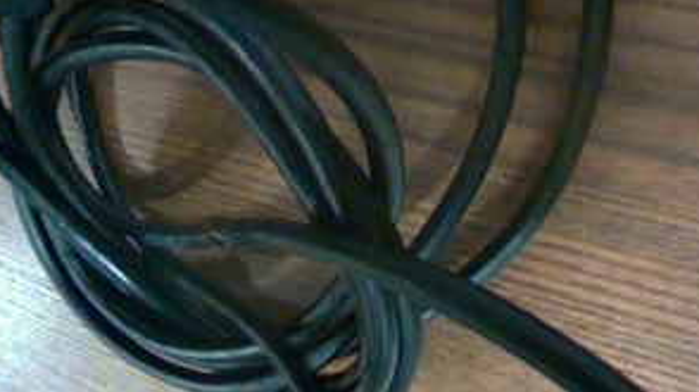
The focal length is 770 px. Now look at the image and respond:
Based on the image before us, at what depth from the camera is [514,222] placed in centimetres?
17.0

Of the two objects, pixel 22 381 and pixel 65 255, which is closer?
pixel 65 255

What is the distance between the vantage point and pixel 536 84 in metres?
0.17

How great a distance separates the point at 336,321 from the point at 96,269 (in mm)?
68

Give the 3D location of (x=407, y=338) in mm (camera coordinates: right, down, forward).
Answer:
(11, 27, 151)

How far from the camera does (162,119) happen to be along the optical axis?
0.671ft

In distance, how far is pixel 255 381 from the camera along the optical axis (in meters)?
0.19

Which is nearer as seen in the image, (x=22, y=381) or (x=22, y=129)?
(x=22, y=129)

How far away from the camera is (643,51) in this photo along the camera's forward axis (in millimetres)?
161

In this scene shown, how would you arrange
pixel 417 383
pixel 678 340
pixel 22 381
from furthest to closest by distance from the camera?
pixel 22 381
pixel 417 383
pixel 678 340

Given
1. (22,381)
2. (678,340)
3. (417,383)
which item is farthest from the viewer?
(22,381)

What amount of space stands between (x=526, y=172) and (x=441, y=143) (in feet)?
0.06

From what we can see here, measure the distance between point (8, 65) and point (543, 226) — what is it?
0.439 ft

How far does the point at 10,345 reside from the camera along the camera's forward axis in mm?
233

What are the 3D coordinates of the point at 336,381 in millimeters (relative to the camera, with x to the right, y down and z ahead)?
(-4, 44, 184)

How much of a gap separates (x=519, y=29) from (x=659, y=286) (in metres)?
0.06

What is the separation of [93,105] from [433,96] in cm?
9.6

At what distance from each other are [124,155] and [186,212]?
2.6 cm

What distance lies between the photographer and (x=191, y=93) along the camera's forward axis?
0.658 feet

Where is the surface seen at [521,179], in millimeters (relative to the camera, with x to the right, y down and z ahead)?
(36, -3, 171)

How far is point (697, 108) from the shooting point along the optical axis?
6.23 inches

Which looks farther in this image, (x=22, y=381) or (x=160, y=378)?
(x=22, y=381)

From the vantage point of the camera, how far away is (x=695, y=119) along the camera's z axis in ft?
0.52
